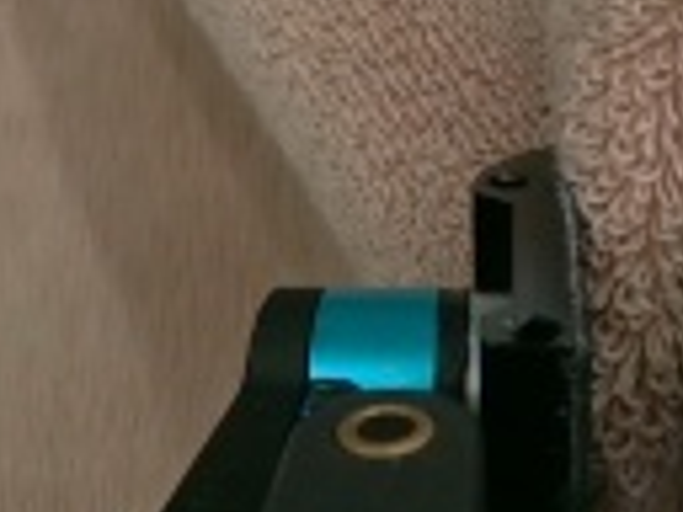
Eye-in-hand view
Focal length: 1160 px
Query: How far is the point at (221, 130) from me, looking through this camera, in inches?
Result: Somewhere near 8.1 in.
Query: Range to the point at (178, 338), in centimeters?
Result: Looks like 18.7 cm.
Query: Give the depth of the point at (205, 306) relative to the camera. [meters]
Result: Roughly 0.188 m from the viewpoint.
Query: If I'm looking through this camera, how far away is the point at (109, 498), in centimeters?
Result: The depth is 17.7 cm.
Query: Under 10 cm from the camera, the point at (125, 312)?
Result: nope
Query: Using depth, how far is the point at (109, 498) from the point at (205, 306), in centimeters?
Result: ~3.2 cm
